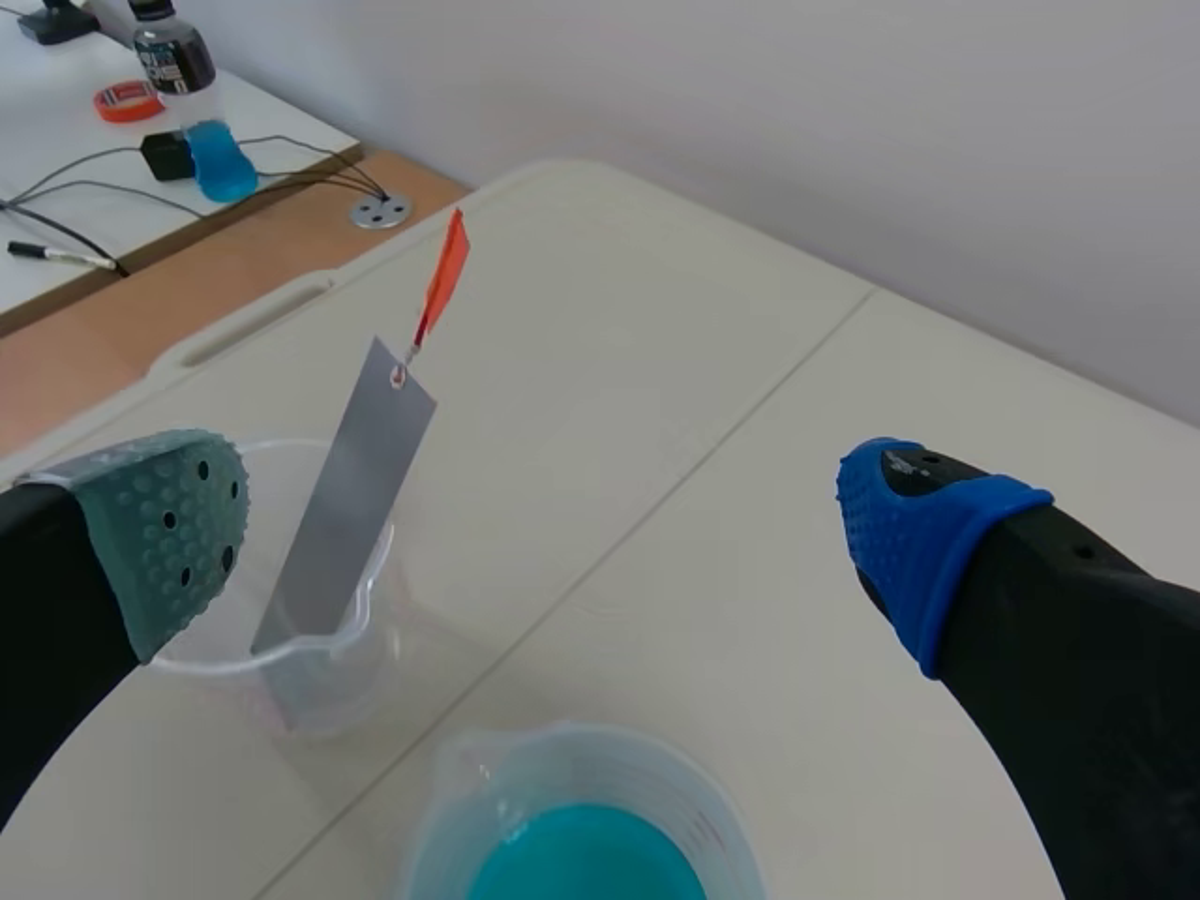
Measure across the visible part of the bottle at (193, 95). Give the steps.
Real span ≈ 6.0 cm
Edges: (168, 107), (216, 86)
Span in the image = √((216 − 168)² + (107 − 86)²) = 52 px
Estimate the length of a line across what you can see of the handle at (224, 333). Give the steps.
Real span ≈ 12.6 cm
Edges: (149, 376), (332, 274)
Span in the image = √((332 − 149)² + (376 − 274)²) = 210 px
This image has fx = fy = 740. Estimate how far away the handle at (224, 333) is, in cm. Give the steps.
Distance from the camera = focal length × real span ÷ span in the image = 740 × 12.6 ÷ 210 = 44.4 cm
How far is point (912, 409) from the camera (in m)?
0.399
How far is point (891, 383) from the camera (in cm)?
41.1
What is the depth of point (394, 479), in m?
0.239
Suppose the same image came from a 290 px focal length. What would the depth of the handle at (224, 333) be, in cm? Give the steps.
Distance from the camera = focal length × real span ÷ span in the image = 290 × 12.6 ÷ 210 = 17.4 cm
